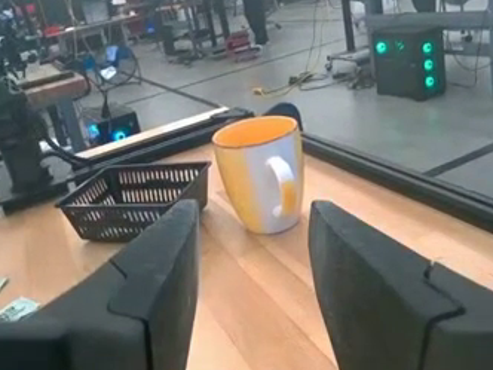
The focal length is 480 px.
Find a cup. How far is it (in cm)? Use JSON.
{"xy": [259, 185], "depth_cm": 46.0}
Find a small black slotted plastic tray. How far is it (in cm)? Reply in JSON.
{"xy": [165, 186], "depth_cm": 60.7}
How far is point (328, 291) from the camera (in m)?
0.098
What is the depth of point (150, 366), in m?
0.061
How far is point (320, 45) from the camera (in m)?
4.613
